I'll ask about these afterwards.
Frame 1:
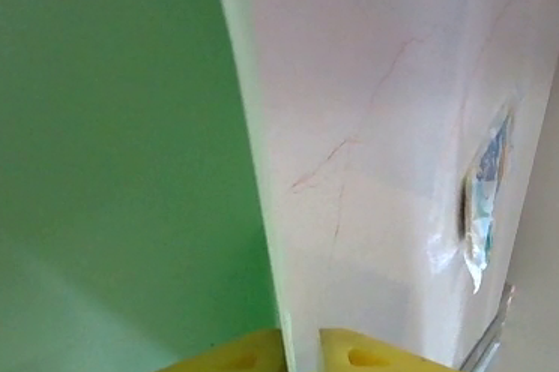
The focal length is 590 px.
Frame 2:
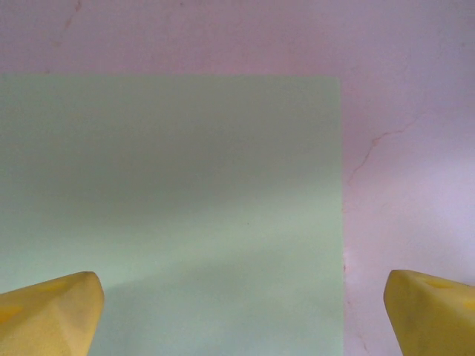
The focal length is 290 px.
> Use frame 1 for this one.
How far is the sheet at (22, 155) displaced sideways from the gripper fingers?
For the sheet at (22, 155): 4.7 cm left.
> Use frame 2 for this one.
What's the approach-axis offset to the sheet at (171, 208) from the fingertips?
Roughly 5.2 cm.
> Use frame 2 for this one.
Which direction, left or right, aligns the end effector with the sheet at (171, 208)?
Hmm, left.
